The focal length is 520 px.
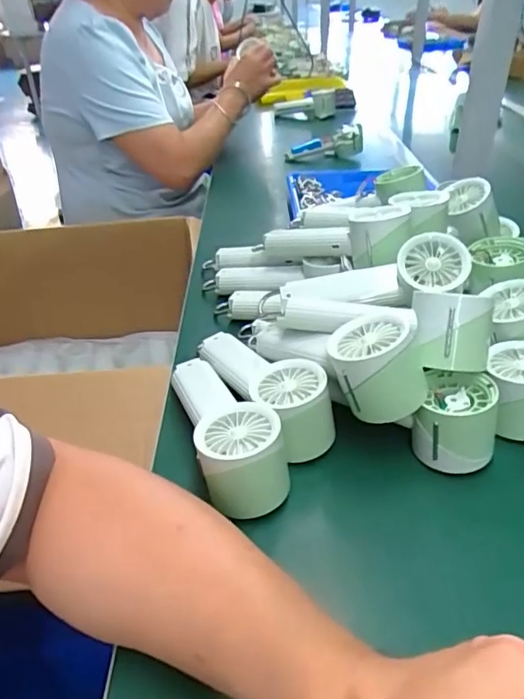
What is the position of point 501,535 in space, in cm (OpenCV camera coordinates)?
(18.1, 14.0, 39.2)

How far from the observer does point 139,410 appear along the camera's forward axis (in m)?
0.605

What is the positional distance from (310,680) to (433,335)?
0.863ft

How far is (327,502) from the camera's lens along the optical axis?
1.389ft

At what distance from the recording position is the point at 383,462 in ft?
1.402

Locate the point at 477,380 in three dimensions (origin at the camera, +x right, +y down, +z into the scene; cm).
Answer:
(17.3, 2.5, 41.9)

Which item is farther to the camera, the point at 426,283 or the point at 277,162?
the point at 277,162

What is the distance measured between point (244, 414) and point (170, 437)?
112 millimetres

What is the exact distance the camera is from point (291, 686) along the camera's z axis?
224mm

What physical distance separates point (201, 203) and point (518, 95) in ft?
4.593

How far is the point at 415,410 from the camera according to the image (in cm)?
39.3

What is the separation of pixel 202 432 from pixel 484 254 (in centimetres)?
35.8

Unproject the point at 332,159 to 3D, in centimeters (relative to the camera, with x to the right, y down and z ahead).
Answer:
(16.2, -43.4, 119.1)

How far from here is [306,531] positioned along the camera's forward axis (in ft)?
1.383

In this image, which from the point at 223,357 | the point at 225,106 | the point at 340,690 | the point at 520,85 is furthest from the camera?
the point at 520,85

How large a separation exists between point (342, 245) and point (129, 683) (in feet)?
1.445

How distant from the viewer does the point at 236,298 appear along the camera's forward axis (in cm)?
60.5

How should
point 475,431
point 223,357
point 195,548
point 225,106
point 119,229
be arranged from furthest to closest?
point 225,106, point 119,229, point 223,357, point 475,431, point 195,548

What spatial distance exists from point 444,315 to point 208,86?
74.45 inches

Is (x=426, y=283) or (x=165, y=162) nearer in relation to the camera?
(x=426, y=283)

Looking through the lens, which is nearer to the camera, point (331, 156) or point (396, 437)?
point (396, 437)

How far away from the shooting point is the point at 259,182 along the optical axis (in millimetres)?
1193

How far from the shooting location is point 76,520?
30.2 cm
